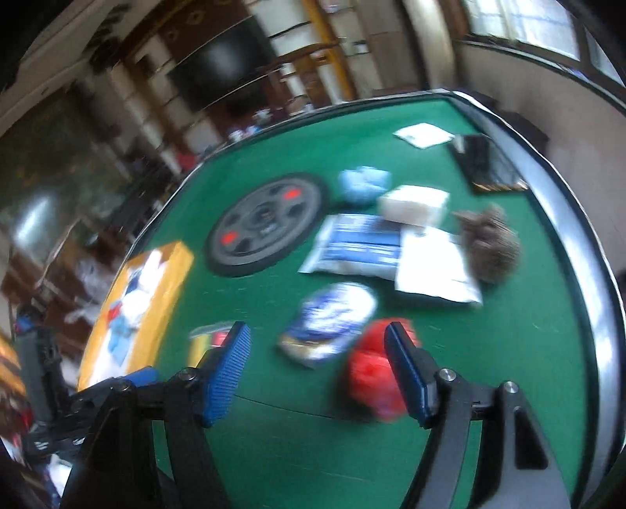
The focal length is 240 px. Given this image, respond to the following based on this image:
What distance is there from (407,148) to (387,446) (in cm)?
40.0

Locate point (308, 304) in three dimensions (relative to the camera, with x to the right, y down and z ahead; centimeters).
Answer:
(-0.5, 3.4, 20.8)

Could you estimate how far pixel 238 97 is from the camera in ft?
6.692

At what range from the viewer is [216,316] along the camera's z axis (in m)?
0.271

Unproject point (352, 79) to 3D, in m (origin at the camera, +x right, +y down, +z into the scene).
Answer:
(0.349, -1.702, 1.706)

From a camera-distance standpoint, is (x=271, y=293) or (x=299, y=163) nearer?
(x=271, y=293)

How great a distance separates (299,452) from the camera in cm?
14.8

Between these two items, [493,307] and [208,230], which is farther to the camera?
[208,230]

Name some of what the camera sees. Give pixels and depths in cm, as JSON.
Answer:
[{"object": "crumpled red plastic bag", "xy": [372, 376], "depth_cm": 13.9}, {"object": "blue-and-white crinkled packet", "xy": [329, 321], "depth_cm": 18.7}]

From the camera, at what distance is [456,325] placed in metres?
0.165

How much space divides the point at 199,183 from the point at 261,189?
13.01 inches

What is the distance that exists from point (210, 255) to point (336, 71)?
88.63 inches

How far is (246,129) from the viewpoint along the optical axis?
2359 millimetres

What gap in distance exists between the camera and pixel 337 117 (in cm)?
54.8

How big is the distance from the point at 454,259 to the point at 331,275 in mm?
122

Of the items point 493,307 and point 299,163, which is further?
point 299,163

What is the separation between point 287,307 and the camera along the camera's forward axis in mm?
241

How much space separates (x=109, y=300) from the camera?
370 millimetres
